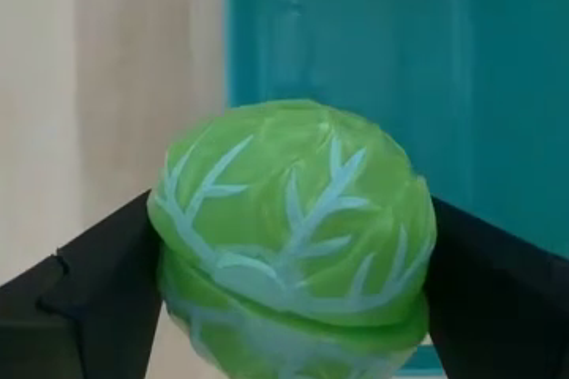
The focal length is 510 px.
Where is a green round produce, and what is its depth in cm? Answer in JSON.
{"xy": [291, 209], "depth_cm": 7.8}
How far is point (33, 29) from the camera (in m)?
0.210
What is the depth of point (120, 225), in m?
0.087
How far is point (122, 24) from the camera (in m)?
0.208
